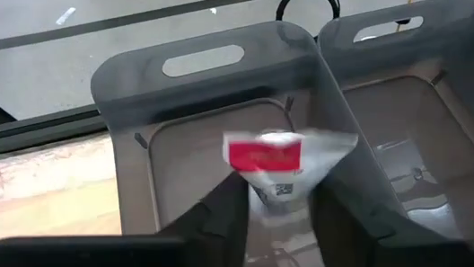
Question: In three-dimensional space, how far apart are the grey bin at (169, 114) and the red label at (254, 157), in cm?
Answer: Approximately 18.3 centimetres.

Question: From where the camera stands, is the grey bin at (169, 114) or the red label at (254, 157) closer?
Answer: Going with the red label.

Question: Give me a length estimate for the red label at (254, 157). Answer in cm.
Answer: It measures roughly 1.8 centimetres.

